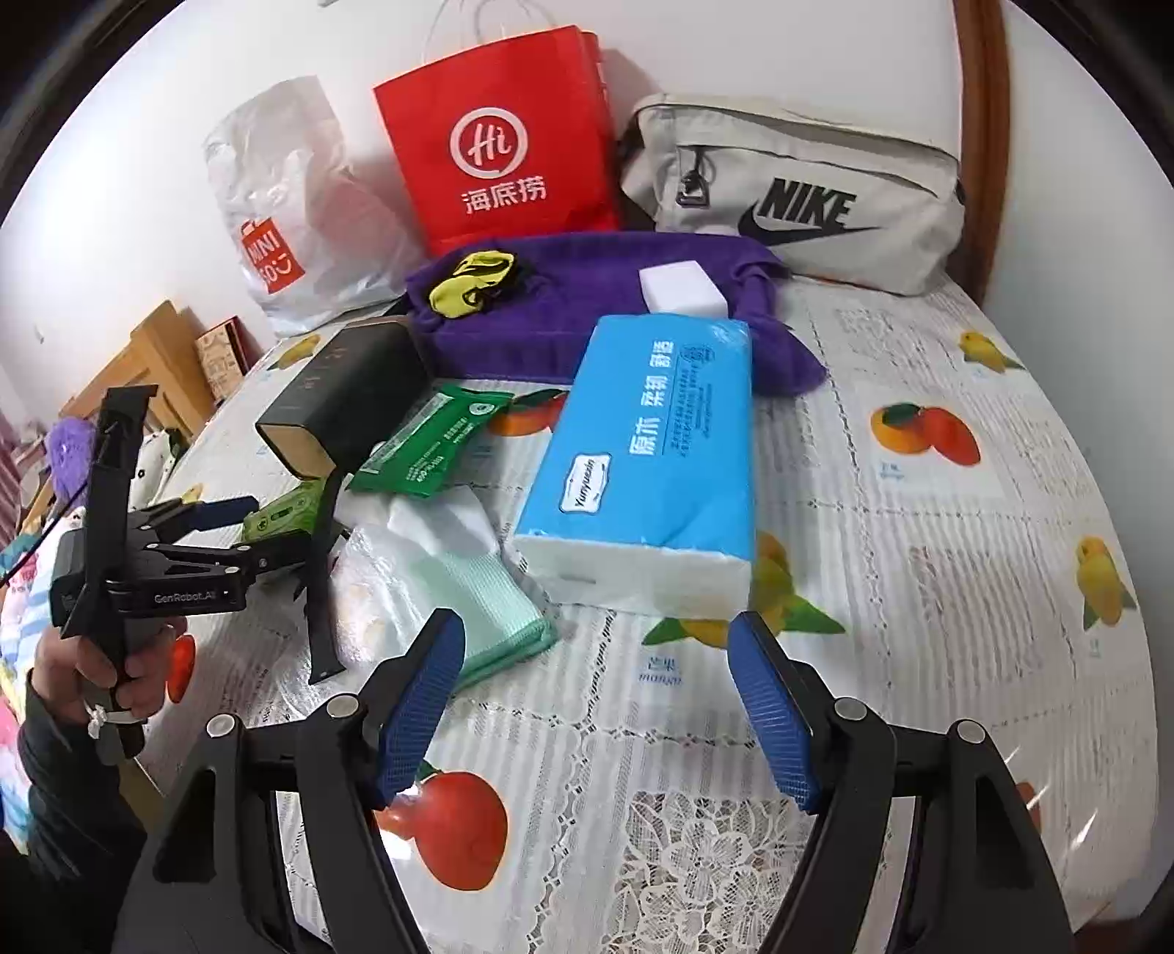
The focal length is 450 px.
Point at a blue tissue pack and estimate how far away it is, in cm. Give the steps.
Pixel: (653, 455)
Edges: (541, 459), (753, 468)
Size in the image = sqrt((753 - 541)^2 + (468 - 459)^2) = 212 px
Actual size ≈ 8.5 cm
Depth = focal length * actual size / size in the image = 450 * 8.5 / 212 = 18.0 cm
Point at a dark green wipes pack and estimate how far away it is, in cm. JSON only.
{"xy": [434, 444], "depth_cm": 24.9}
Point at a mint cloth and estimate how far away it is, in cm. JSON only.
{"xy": [477, 594], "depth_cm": 19.6}
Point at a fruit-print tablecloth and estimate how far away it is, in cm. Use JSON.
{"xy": [917, 588], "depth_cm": 17.4}
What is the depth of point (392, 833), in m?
0.14
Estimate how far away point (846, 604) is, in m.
0.18
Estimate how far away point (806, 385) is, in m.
0.27
